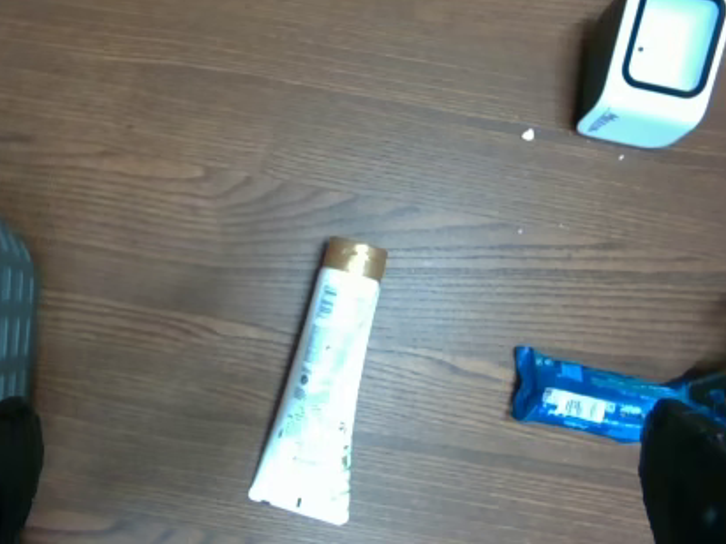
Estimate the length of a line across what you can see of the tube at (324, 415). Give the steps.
Real span ≈ 20.9 cm
Endpoints: (296, 511), (375, 249)
Span in the image = sqrt((375 - 296)^2 + (511 - 249)^2) = 274 px
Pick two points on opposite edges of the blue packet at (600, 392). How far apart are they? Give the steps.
Real span ≈ 4.9 cm
Endpoints: (592, 431), (605, 371)
Span in the image = sqrt((605 - 592)^2 + (431 - 371)^2) = 61 px
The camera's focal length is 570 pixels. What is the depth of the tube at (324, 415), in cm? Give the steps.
Distance = focal length * real span / span in the image = 570 * 20.9 / 274 = 43.5 cm
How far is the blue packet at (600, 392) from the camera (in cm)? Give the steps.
Distance = focal length * real span / span in the image = 570 * 4.9 / 61 = 45.8 cm
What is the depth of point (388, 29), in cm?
52.4
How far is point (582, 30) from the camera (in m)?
0.539
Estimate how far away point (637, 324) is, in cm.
49.6
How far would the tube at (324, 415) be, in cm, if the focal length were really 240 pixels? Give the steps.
Distance = focal length * real span / span in the image = 240 * 20.9 / 274 = 18.3 cm
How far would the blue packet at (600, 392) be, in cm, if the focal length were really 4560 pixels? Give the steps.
Distance = focal length * real span / span in the image = 4560 * 4.9 / 61 = 366.3 cm
